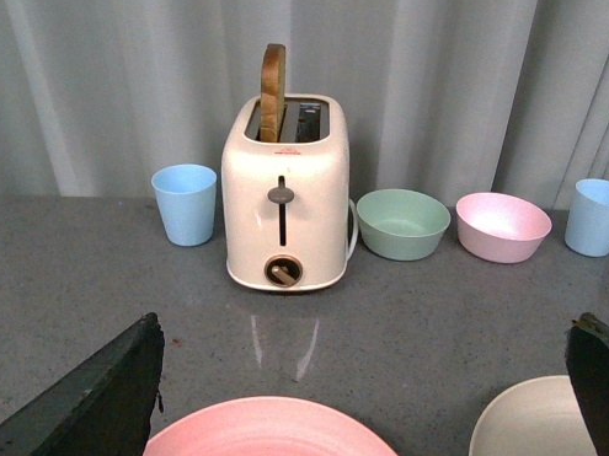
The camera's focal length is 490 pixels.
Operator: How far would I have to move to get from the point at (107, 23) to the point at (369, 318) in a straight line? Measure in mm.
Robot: 488mm or so.
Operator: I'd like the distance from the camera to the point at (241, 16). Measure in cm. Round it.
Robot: 62cm from the camera.
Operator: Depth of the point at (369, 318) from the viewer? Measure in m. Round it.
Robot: 0.52m, roughly.
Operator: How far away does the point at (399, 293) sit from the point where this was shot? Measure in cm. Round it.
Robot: It's roughly 56cm from the lens.
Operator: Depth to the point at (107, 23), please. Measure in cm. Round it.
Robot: It's 62cm away.
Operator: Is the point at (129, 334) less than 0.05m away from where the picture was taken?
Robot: No.
